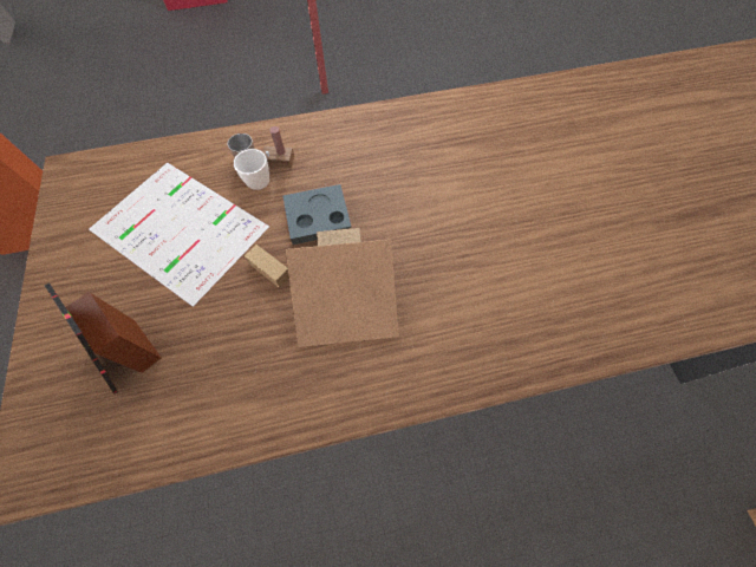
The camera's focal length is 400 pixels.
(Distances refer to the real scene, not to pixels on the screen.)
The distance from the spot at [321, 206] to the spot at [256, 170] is 18.1 cm.
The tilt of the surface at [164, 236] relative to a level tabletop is 0 degrees.
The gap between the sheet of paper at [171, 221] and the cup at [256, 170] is 4.9 cm.
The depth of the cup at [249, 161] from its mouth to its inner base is 5.6 cm.
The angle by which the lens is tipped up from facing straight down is 26 degrees.
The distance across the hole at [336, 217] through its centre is 3.0 cm.
